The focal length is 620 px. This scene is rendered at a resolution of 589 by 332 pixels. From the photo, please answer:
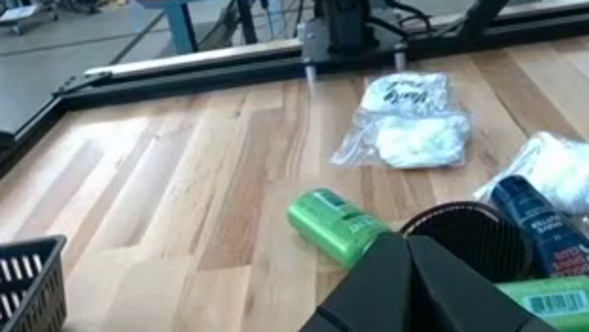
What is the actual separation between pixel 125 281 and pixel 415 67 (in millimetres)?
428

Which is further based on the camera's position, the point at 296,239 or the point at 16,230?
the point at 16,230

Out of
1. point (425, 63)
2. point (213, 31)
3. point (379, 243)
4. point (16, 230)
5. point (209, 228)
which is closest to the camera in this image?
point (379, 243)

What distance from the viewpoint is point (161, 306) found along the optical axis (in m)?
0.399

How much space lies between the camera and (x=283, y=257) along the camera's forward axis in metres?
0.422

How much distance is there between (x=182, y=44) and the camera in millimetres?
1789

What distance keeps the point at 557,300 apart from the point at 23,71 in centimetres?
421.1

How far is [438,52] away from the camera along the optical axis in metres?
0.729

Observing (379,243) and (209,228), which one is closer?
(379,243)

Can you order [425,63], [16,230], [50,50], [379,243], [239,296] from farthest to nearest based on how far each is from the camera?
[50,50]
[425,63]
[16,230]
[239,296]
[379,243]

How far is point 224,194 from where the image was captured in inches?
20.45

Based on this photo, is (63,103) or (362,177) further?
(63,103)

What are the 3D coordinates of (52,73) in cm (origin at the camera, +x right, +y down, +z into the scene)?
(-147.1, -56.7, 388.4)

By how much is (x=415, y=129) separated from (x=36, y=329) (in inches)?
12.32

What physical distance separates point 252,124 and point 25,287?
303 mm

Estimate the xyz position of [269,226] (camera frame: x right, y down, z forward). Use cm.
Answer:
(-1.7, 4.5, 46.1)

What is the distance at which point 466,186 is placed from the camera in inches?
18.02

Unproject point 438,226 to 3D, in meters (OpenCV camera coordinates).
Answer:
(0.095, 0.040, 0.396)

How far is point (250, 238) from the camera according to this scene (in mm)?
450

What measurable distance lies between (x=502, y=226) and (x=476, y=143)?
0.512 ft

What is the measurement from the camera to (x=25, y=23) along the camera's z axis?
15.735 feet

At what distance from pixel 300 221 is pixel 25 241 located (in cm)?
17.2

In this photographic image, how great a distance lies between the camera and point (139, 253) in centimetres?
46.1
